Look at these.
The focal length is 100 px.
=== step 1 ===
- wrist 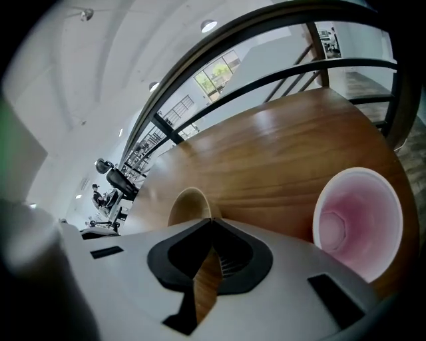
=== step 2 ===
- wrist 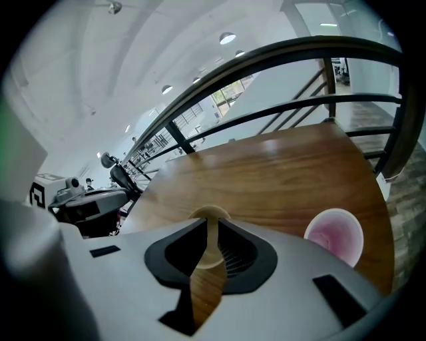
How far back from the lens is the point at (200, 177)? Approx. 38.7 cm.
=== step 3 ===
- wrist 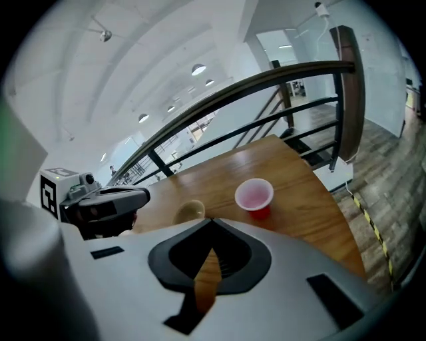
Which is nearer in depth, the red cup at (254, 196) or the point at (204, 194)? The red cup at (254, 196).
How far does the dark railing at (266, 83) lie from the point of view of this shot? Approx. 36.3 cm.
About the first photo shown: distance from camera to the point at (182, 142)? Approx. 54.3 cm.
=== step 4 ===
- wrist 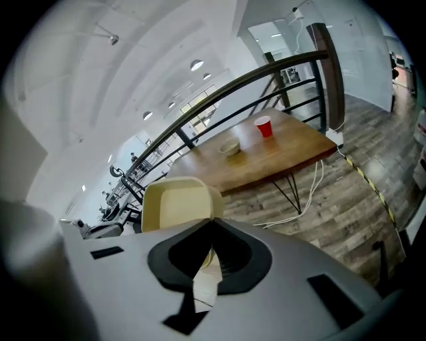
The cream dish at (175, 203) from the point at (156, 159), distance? Approx. 646.6 cm.
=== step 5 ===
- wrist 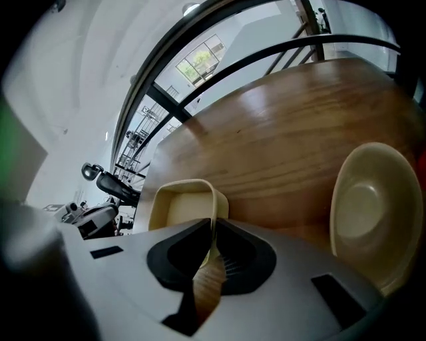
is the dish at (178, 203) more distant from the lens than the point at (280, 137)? Yep.
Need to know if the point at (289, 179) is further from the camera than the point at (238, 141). Nope.
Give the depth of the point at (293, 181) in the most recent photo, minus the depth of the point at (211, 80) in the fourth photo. -477.4 cm.
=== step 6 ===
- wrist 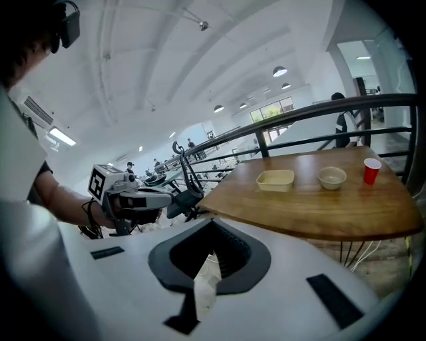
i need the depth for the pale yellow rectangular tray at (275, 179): Approx. 47.0 cm.
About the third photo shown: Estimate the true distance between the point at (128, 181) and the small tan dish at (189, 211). Approx. 633.7 cm.
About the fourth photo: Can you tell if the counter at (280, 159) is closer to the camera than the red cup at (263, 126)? Yep.
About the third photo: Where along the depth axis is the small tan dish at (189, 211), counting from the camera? Approx. 31.8 cm.
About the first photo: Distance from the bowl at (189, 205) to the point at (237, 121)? Approx. 29.7 cm.
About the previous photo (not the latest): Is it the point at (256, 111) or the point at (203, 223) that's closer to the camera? The point at (203, 223).
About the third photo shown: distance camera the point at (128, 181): Approx. 467.0 cm.
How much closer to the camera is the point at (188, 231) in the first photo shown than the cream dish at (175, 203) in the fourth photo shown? 10.5 cm.
